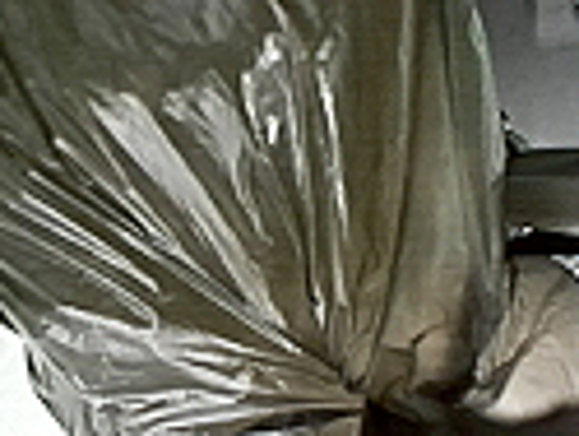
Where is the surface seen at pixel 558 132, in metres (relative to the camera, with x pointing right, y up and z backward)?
(0.344, 0.110, -0.511)

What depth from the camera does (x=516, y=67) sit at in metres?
0.50

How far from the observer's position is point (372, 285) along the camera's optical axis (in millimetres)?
135

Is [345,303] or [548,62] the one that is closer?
[345,303]

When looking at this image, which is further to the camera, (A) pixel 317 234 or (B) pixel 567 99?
(B) pixel 567 99

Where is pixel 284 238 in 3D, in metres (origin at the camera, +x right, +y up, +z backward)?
(-0.001, -0.007, -0.139)

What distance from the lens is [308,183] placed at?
0.448ft

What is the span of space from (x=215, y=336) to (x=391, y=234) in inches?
2.71

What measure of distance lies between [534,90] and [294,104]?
49.2 cm

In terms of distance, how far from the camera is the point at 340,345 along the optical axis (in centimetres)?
14.0

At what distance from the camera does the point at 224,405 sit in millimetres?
150

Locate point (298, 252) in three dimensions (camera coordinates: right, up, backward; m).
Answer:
(0.003, -0.011, -0.139)

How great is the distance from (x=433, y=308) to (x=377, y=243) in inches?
1.12

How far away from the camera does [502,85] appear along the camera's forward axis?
0.49 metres

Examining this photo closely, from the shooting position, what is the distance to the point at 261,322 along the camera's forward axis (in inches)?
5.75

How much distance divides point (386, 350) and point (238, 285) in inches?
2.38

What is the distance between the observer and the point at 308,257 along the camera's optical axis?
0.454 feet

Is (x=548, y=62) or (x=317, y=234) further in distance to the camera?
(x=548, y=62)

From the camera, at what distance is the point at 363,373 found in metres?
0.14

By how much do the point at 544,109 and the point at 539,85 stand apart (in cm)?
3.0

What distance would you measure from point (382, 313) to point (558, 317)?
65 millimetres
